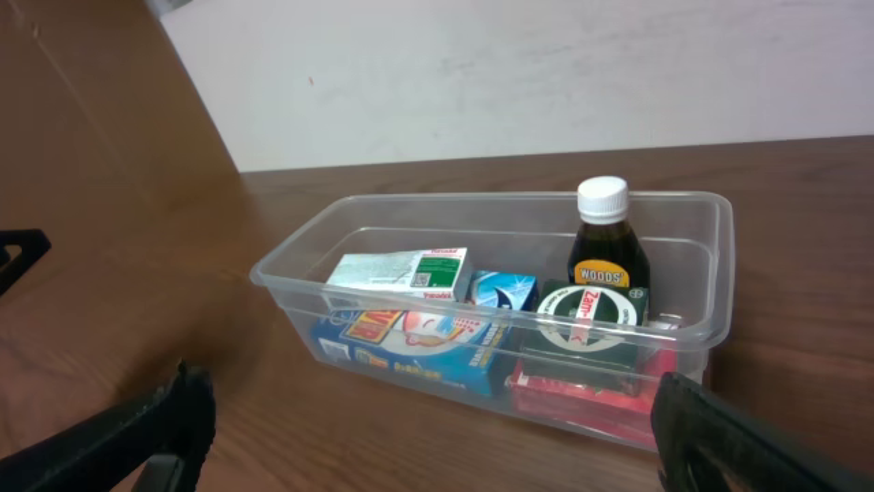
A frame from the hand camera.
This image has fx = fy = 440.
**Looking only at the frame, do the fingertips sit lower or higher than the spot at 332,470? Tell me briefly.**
In the frame, the fingertips appear higher than the spot at 332,470.

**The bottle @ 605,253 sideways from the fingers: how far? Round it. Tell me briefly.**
Should be 0.11 m to the right.

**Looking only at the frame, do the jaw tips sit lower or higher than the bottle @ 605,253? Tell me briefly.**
In the frame, the jaw tips appear lower than the bottle @ 605,253.

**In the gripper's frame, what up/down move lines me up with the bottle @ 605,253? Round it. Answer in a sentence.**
Move the gripper 0.05 m down.

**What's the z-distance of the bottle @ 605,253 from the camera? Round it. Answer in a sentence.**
I'd say 0.28 m.

